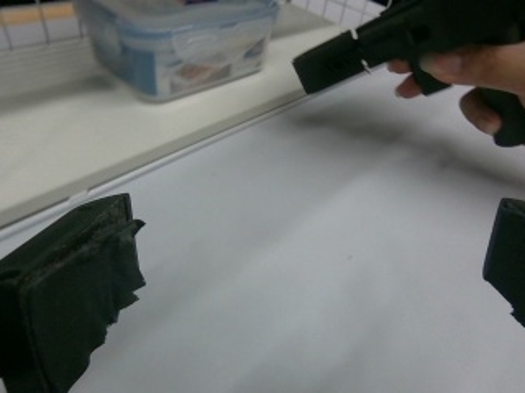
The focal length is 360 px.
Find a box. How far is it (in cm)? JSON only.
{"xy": [176, 45], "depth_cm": 21.6}
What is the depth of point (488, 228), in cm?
22.0
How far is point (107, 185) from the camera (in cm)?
19.5
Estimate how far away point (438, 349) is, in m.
0.158
